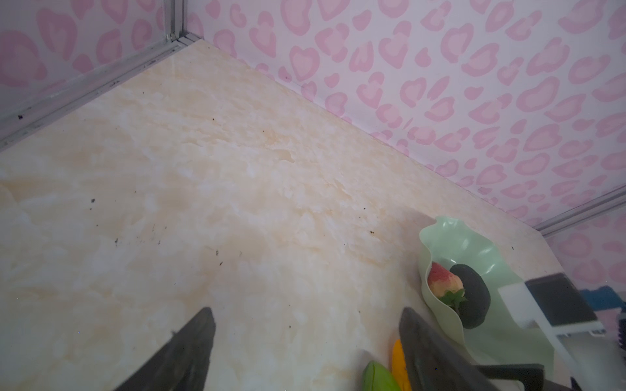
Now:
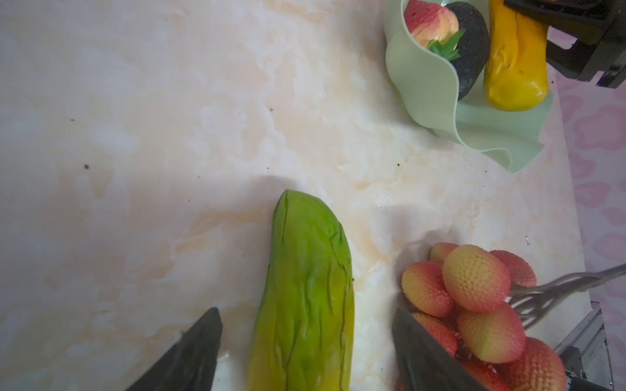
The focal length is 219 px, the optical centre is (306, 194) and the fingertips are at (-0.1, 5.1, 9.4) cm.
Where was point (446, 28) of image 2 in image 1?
[454, 285]
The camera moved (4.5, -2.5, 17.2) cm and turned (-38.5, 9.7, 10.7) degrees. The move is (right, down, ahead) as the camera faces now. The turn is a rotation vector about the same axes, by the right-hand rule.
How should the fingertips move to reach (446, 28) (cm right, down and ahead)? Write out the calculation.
Same point in image 1: (454, 285)
Lens distortion: small, but non-square pixels can throw off triangulation
Depth ≈ 17.0 cm
Right of the camera ≈ 10.9 cm
Down from the camera ≈ -12.1 cm
From the fingertips = (right, down, depth) − fingertips = (10.9, -12.1, 17.0) − (-0.1, 5.1, 9.4) = (11.0, -17.2, 7.6) cm
Between the fingers? no
